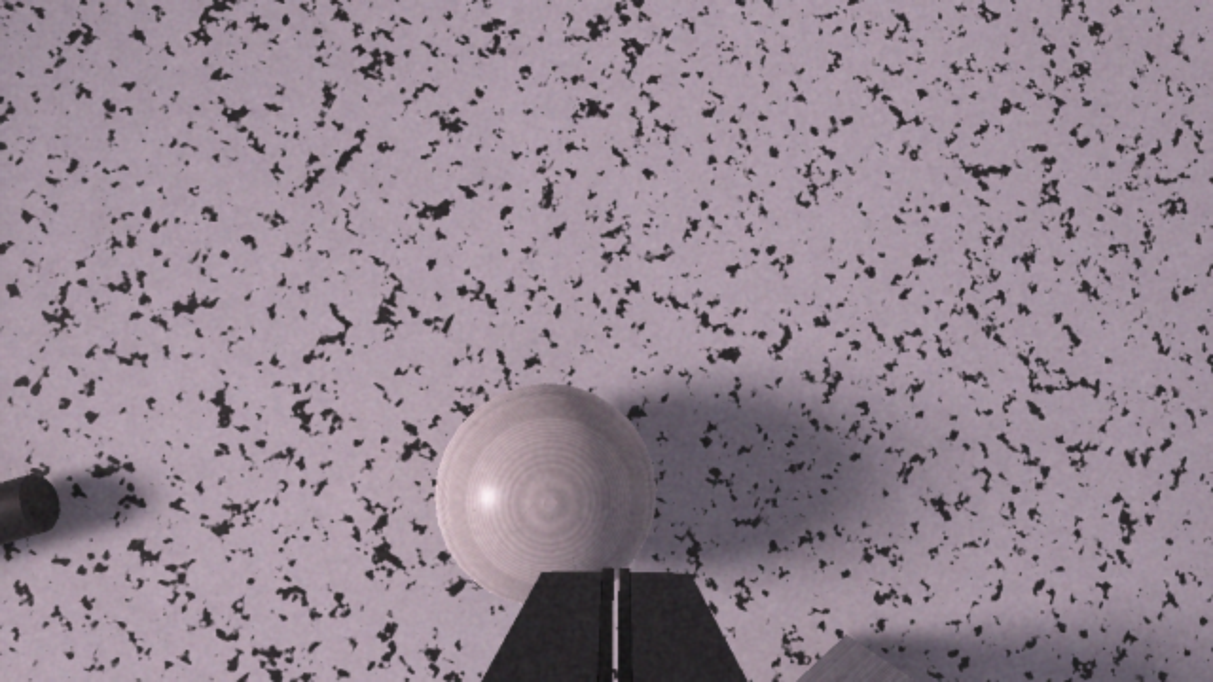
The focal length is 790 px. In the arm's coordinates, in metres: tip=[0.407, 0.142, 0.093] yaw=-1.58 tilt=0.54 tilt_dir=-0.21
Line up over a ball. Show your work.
Ball: pixel (544, 489)
Spot straight below the gripper: (579, 522)
Gap right in the image ≈ -0.008 m
Gap up in the image ≈ 0.007 m
Image right, in the arm's axes = (cos(yaw), sin(yaw)) = (cos(-1.58), sin(-1.58)) = (-0.009, -1.000)
Image up, in the arm's axes = (-sin(yaw), cos(yaw)) = (1.000, -0.009)
Move = gap right · image right + gap up · image up = -0.008 · (-0.009, -1.000) + 0.007 · (1.000, -0.009) = (0.007, 0.008) m
New position = tip + move = (0.407, 0.142) + (0.007, 0.008) = (0.414, 0.150) m
Distance to move = √(0.007² + 0.008²) = 0.011 m
Lined up to begin with (within 0.02 m)? 0.011 < 0.02, so yes
